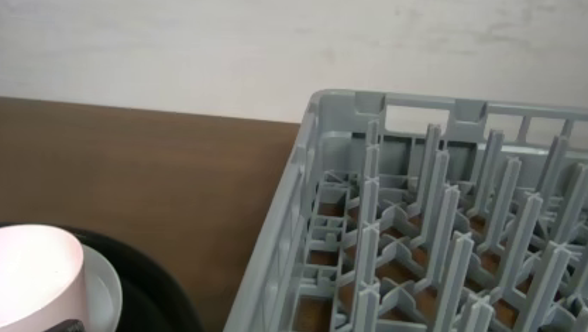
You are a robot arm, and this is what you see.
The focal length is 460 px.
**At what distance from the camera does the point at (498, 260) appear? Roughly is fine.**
It's about 372 mm away.

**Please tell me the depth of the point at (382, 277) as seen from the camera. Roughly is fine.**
It's 353 mm away.

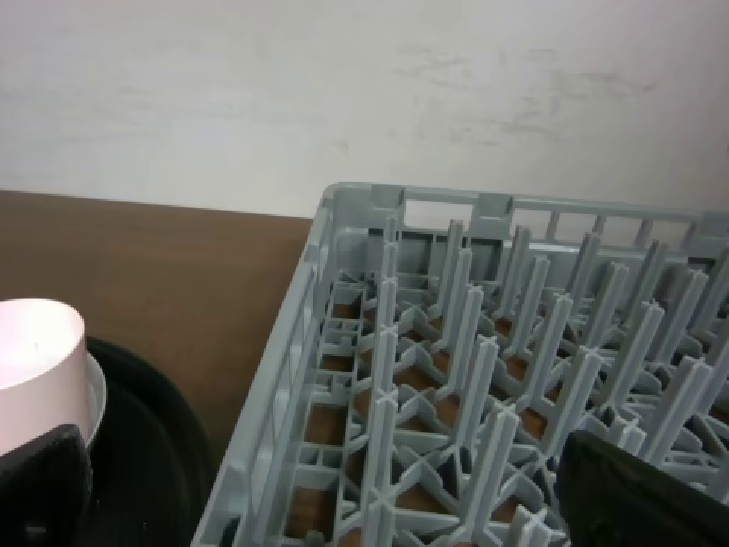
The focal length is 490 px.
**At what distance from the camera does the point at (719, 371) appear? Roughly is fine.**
It's about 336 mm away.

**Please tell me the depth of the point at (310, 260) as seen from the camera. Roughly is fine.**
It's 319 mm away.

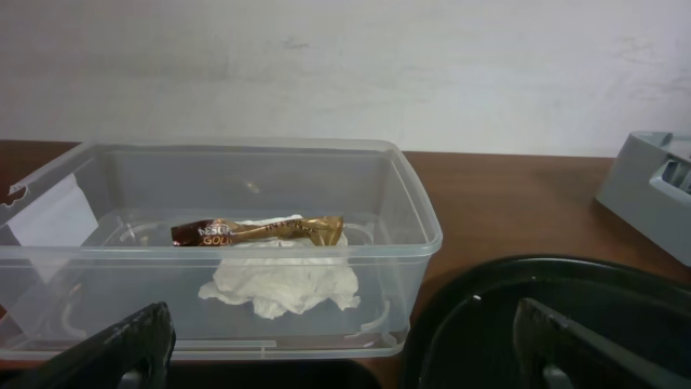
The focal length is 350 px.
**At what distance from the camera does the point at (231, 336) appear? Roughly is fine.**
It's about 270 mm away.

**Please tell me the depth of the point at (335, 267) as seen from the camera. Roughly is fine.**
It's 260 mm away.

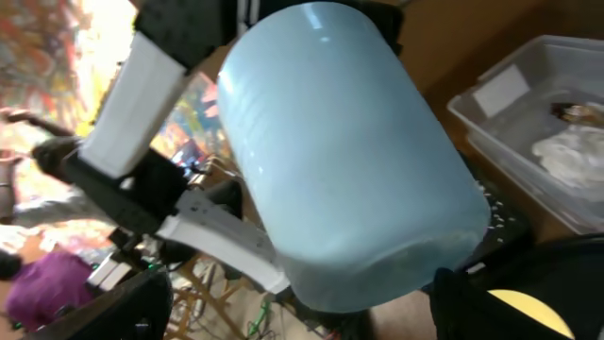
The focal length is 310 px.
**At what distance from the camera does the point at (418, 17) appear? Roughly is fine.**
It's about 776 mm away.

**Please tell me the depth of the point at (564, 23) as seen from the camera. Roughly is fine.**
It's 659 mm away.

